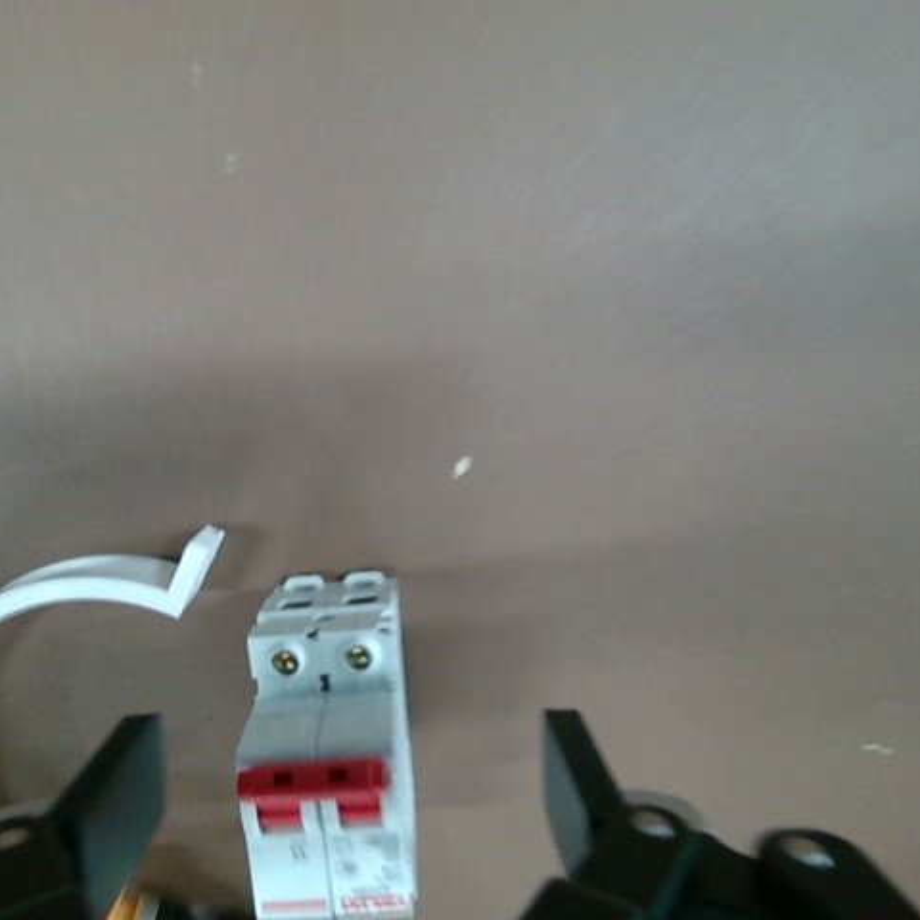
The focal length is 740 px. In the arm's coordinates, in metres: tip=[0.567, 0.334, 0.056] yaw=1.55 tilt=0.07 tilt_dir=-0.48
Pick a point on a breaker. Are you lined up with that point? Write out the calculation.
Breaker: at (326, 758)
Spot straight below the gripper: (352, 733)
Error right in the image ≈ -0.004 m
Error up in the image ≈ -0.001 m
Image right, in the arm's axes = (cos(yaw), sin(yaw)) = (cos(1.55), sin(1.55)) = (0.021, 1.000)
Image up, in the arm's axes = (-sin(yaw), cos(yaw)) = (-1.000, 0.021)
Move = error right * image right + error up * image up = -0.004 * (0.021, 1.000) + (-0.001) * (-1.000, 0.021) = (0.001, -0.004) m
New position = tip + move = (0.567, 0.334) + (0.001, -0.004) = (0.568, 0.330) m
Distance to move = sqrt(0.001^2 + (-0.004)^2) = 0.004 m
Lined up (within 0.02 m)? 0.004 < 0.02, so yes
